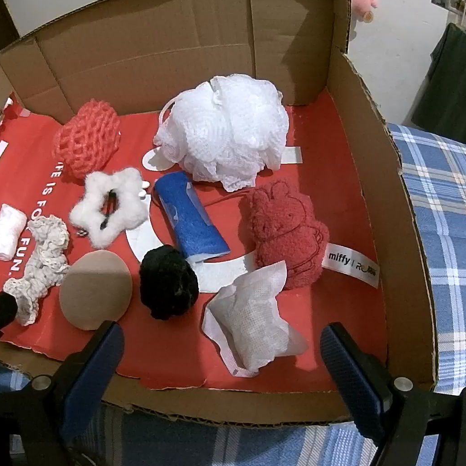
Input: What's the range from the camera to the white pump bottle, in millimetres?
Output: not in this picture
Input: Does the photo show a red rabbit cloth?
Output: yes
